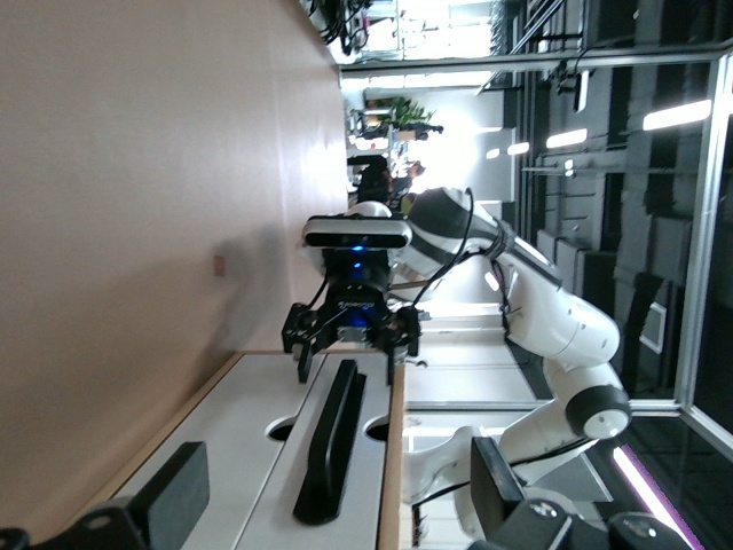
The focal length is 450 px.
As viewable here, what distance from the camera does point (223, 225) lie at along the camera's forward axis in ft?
1.707

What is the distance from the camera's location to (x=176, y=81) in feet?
1.381

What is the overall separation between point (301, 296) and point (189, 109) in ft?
1.581

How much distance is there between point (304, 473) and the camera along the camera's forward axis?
31.5 cm

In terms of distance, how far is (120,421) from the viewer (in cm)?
33.0

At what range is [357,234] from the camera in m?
0.471

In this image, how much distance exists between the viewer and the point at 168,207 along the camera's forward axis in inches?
15.91

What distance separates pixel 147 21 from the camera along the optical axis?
0.374m

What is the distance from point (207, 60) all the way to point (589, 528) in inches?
21.33

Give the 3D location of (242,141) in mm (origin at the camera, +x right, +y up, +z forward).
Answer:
(-169, 183, 584)

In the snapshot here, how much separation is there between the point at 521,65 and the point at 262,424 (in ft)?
4.345

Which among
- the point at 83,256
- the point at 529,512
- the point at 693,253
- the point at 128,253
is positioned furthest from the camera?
the point at 693,253

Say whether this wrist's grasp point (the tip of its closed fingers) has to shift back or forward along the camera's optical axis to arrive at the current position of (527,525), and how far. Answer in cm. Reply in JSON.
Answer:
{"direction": "back", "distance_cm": 6.6}

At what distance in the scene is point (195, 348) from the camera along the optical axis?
44.7 centimetres

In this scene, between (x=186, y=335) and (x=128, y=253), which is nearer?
(x=128, y=253)

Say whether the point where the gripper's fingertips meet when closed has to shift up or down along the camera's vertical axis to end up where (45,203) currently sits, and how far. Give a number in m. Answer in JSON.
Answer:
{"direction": "up", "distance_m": 0.109}

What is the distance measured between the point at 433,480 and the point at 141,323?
0.738 meters

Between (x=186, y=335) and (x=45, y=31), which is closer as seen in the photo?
(x=45, y=31)

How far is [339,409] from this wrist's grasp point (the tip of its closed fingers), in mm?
174

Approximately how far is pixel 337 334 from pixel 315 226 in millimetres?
117

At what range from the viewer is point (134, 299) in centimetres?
34.9

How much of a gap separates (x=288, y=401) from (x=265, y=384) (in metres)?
0.051

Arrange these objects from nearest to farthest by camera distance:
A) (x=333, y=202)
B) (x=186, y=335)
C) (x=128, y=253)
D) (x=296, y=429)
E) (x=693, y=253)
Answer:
(x=128, y=253)
(x=296, y=429)
(x=186, y=335)
(x=333, y=202)
(x=693, y=253)

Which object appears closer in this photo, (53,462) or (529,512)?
(529,512)

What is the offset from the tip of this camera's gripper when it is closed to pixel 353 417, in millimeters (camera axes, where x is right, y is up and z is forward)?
(-4, -53, 209)

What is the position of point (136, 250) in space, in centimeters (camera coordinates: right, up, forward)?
(-18.7, 2.4, 35.4)

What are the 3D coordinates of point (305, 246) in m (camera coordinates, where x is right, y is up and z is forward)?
(-0.070, 0.036, 0.482)
